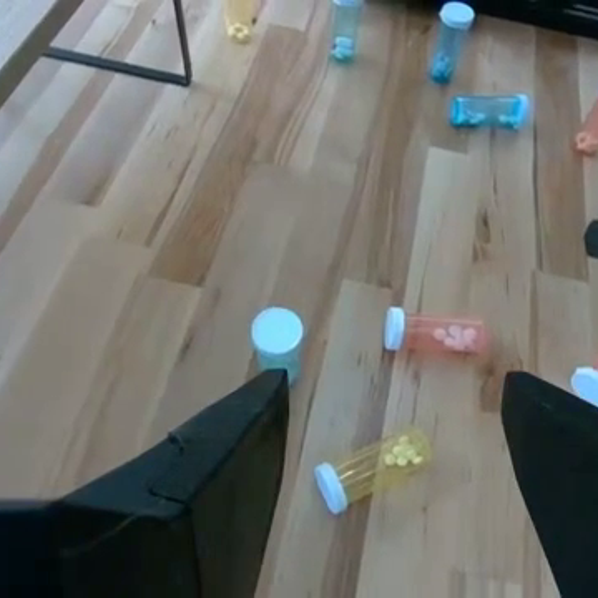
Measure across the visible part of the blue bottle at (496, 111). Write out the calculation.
Actual size ≈ 6.8 cm
Opposite edges: (450, 111), (530, 111)
Size in pixels = 530 - 450 = 80 px
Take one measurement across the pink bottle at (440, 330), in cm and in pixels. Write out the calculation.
Actual size ≈ 6.8 cm
Opposite edges: (384, 328), (485, 333)
Size in pixels = √((485 - 384)² + (333 - 328)²) = 101 px
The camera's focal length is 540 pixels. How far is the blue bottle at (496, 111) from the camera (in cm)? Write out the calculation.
Distance = focal length × actual size / size in pixels = 540 × 6.8 / 80 = 45.9 cm
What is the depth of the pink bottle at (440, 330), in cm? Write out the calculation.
Distance = focal length × actual size / size in pixels = 540 × 6.8 / 101 = 36.4 cm
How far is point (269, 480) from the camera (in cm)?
8.9
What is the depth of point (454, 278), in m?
0.381
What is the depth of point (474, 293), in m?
0.377
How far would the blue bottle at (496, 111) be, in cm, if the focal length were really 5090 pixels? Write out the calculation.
Distance = focal length × actual size / size in pixels = 5090 × 6.8 / 80 = 432.6 cm
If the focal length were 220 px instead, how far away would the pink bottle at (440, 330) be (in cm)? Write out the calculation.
Distance = focal length × actual size / size in pixels = 220 × 6.8 / 101 = 14.8 cm
